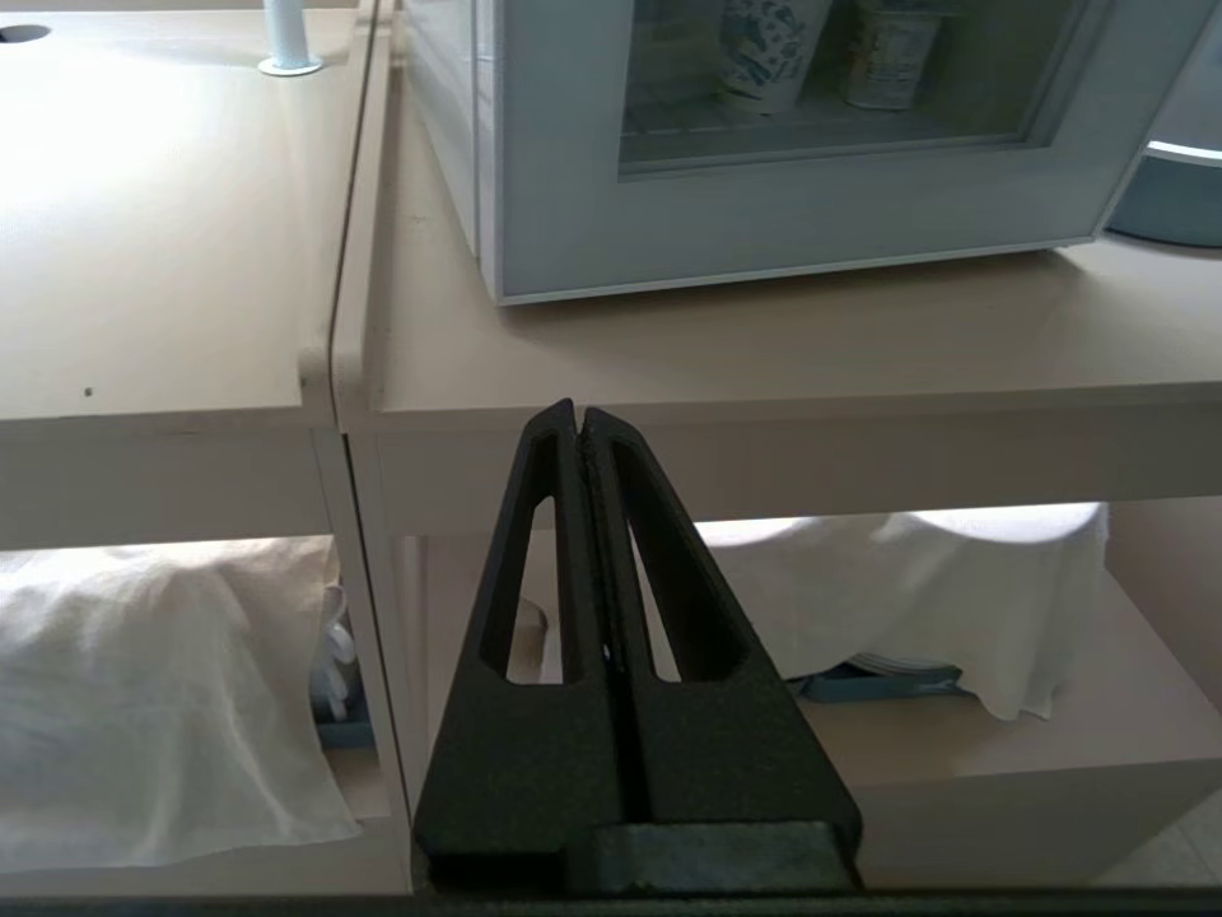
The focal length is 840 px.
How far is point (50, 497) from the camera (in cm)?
42.8
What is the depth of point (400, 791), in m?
0.700
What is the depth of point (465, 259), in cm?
50.2
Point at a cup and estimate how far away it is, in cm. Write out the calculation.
Pixel: (769, 87)
Edges: (721, 57), (812, 57)
Apparent size = 812 - 721 = 91 px
Physical size ≈ 5.5 cm
Distance from the camera = focal length * physical size / apparent size = 840 * 5.5 / 91 = 50.8 cm
